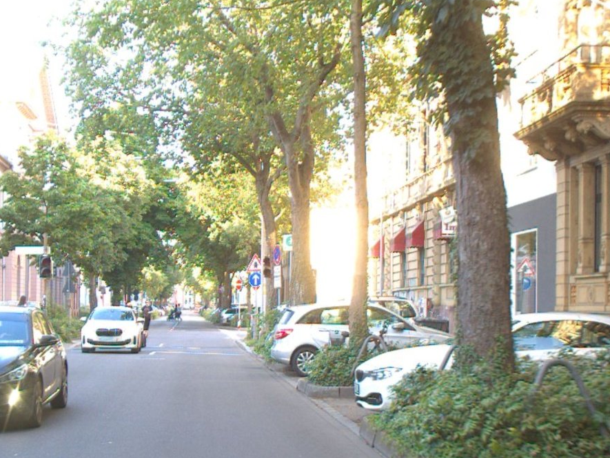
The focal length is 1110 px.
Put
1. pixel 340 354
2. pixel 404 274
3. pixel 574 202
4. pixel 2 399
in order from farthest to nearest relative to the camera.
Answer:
pixel 404 274
pixel 574 202
pixel 340 354
pixel 2 399

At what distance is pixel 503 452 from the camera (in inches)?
368

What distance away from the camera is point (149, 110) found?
35.1 m

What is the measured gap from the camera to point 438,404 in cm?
974

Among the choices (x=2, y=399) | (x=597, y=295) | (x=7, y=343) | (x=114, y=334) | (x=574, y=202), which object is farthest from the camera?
(x=114, y=334)

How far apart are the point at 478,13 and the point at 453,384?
3.15 m

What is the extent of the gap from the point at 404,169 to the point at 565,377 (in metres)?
35.6

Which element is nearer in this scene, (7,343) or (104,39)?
(7,343)

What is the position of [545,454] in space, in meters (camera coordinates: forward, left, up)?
(9.42, -2.00, -1.79)

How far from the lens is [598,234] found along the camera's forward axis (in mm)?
24526

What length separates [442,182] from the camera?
37.2 metres

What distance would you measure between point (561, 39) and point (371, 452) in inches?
674

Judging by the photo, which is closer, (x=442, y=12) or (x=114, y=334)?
(x=442, y=12)

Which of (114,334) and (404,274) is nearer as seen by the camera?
(114,334)

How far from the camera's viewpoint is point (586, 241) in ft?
81.6

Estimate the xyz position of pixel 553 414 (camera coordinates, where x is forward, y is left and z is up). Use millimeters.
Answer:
(9798, -2142, -1529)

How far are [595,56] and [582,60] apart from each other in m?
0.28

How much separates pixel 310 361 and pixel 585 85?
25.1ft

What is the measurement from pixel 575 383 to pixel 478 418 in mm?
1443

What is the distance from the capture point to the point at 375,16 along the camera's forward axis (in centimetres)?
1104

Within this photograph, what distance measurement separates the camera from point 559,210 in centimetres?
2622

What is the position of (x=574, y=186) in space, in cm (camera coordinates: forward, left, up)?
(2580, -603, 88)

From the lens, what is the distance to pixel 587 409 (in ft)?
32.6
